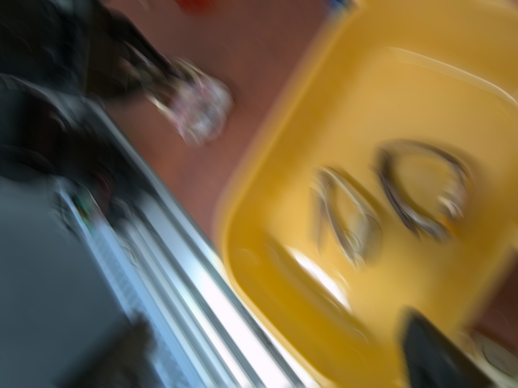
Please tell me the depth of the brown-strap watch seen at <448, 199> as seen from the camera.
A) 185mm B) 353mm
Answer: A
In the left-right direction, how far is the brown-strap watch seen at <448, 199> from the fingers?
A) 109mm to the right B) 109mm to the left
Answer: A
